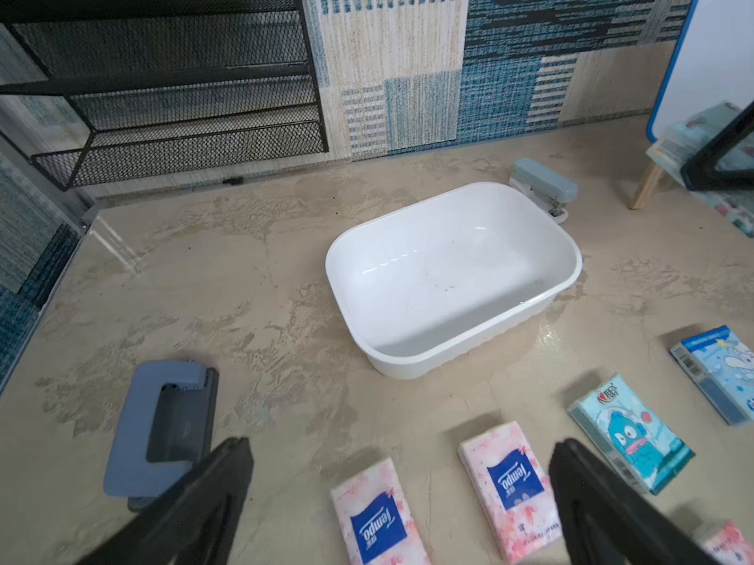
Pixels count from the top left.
the grey hole punch at (160, 430) left or right of hand - Left
the grey hole punch at (160, 430) approach depth from the gripper tips - 126 mm
